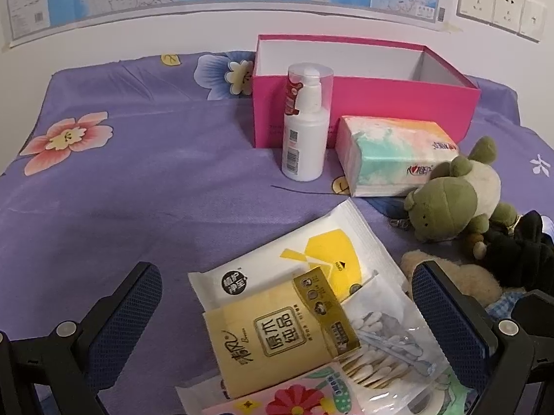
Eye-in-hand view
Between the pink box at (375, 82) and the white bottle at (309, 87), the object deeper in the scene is the pink box.
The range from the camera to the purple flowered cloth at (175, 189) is 28.0 cm.
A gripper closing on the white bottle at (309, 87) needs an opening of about 4.1 cm.
